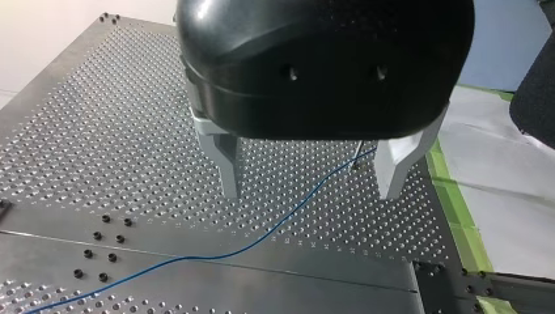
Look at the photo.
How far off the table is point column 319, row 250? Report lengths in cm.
Its height is 0.0 centimetres.
